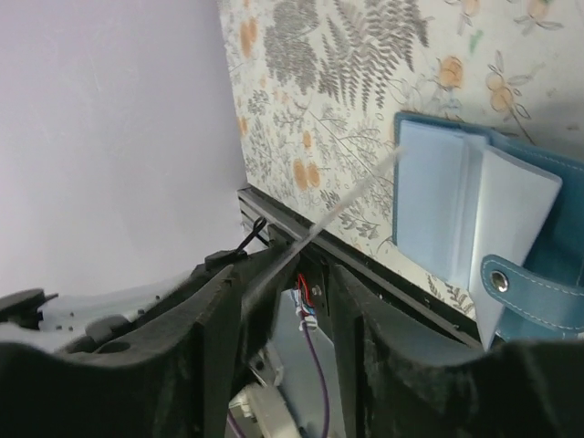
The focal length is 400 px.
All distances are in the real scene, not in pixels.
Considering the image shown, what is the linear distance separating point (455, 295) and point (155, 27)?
66.6 cm

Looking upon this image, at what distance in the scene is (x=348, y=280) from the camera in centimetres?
12.1

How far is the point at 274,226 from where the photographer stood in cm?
61.1

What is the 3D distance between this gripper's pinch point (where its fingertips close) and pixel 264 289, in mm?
37

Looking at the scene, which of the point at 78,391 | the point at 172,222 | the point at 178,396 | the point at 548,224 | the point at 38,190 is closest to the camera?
the point at 78,391

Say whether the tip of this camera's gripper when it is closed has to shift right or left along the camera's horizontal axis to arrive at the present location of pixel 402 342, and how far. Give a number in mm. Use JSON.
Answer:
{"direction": "right", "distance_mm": 24}

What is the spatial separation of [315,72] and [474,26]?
0.635ft

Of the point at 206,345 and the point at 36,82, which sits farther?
the point at 36,82

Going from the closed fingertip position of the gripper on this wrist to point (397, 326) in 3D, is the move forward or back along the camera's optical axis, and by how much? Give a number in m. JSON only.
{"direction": "back", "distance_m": 0.062}

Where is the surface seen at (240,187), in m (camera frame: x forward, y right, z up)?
(0.825, -0.108, 0.065)

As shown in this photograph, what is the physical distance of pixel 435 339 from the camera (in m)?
0.079

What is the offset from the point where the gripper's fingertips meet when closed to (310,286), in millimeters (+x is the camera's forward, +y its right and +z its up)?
(368, 27, -68)

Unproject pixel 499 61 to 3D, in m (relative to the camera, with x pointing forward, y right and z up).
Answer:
(0.197, 0.103, 0.078)

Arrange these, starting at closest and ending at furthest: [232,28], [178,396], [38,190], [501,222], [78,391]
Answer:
[78,391], [178,396], [501,222], [232,28], [38,190]

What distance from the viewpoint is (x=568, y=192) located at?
155 millimetres

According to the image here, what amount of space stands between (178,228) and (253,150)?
10.33 inches

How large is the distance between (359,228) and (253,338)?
0.181 m

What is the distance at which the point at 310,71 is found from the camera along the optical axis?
1.273ft

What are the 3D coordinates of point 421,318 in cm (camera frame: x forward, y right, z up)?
(31.7, 10.4, -8.0)

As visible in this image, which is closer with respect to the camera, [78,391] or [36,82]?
[78,391]

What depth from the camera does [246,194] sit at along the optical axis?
2.521 feet

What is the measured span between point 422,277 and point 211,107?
58.4cm

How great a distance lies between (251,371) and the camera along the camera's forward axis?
0.241 metres

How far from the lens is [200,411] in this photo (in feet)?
0.256

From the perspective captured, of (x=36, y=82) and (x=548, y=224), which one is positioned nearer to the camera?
(x=548, y=224)

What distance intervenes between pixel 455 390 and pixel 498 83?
7.82 inches

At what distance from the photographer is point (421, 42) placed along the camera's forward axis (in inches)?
9.57
